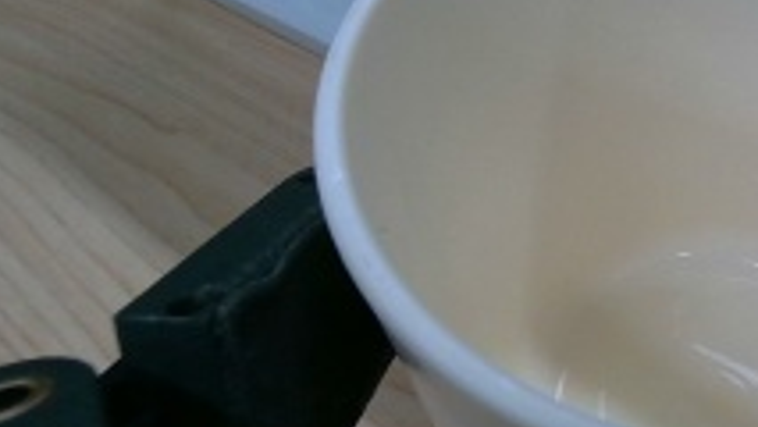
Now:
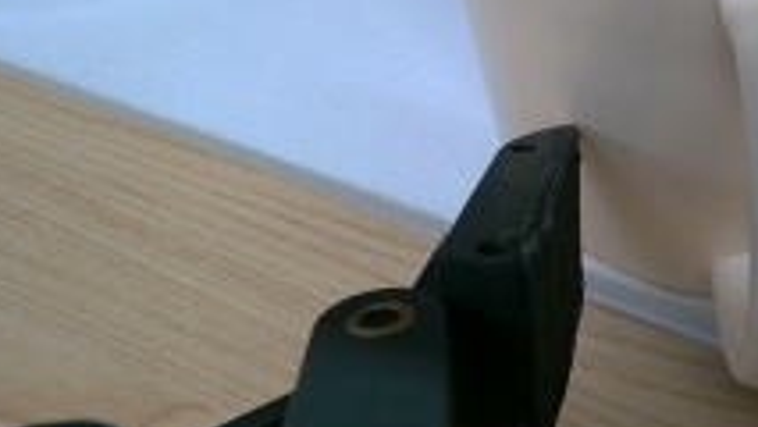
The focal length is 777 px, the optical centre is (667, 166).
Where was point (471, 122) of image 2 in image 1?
hidden
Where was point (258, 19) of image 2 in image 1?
hidden
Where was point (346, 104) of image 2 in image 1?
hidden
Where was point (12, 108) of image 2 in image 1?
hidden
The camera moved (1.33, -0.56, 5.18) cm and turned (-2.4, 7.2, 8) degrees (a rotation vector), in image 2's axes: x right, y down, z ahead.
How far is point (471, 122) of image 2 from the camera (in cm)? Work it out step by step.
In image 1: hidden, so can't triangulate
Depth ≈ 16.4 cm
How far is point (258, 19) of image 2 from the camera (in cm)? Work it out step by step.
In image 1: hidden, so can't triangulate
Depth ≈ 18.5 cm
